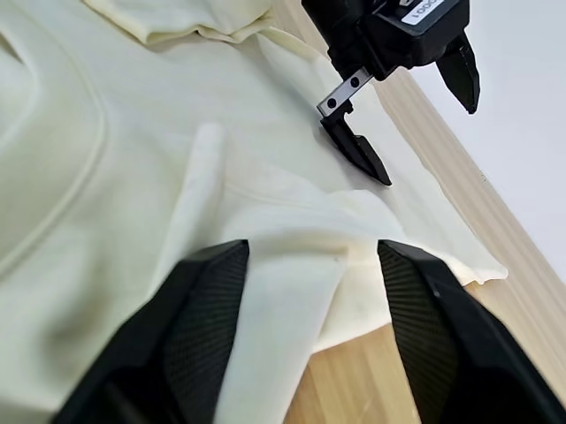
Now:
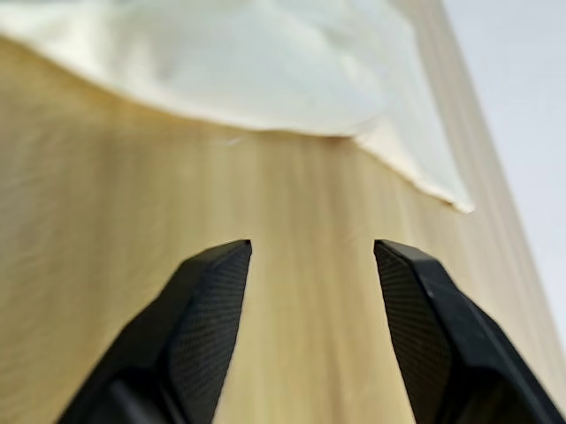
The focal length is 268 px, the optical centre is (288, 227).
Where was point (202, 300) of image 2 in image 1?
on the gripper
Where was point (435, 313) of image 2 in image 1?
on the gripper
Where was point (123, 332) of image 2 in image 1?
on the gripper
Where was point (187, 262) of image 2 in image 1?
on the gripper
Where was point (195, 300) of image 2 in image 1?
on the gripper
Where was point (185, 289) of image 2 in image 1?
on the gripper
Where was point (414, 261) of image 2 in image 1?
on the gripper
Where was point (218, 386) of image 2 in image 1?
on the gripper
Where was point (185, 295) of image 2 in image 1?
on the gripper
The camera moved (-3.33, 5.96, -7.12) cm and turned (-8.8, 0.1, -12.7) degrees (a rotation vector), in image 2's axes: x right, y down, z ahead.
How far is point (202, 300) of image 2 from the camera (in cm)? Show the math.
Match in image 1: it moves with the camera, so can't triangulate
Estimated depth: about 6.2 cm
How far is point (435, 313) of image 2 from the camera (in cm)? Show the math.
Match in image 1: it moves with the camera, so can't triangulate
Estimated depth: about 5.9 cm
